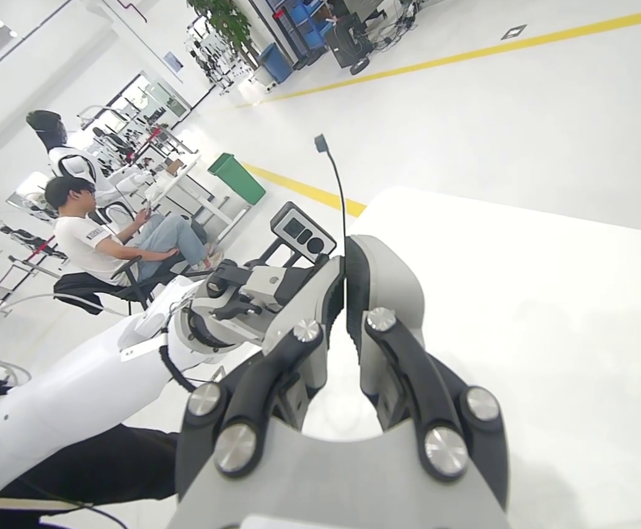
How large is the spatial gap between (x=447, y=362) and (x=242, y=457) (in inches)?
13.50

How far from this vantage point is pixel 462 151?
147.2 cm

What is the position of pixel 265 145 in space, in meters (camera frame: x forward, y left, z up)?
(3.606, 0.702, 1.564)

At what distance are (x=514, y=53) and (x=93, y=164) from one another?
3.06 meters

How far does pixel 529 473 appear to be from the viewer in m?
0.25

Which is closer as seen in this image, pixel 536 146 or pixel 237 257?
pixel 536 146

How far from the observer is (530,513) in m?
0.24

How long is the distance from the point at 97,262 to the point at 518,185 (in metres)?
2.42

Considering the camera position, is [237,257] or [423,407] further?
[237,257]

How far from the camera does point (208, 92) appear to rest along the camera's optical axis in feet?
18.60

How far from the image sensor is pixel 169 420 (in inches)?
66.68

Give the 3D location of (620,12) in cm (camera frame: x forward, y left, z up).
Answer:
(127.6, -160.7, 134.7)

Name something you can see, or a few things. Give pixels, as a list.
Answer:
- thin black zip tie [321,144]

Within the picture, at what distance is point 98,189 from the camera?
226.4cm

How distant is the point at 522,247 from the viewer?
0.36m

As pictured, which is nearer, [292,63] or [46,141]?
[46,141]

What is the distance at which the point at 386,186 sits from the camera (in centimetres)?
170.5

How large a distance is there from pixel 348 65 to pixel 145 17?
4087 millimetres
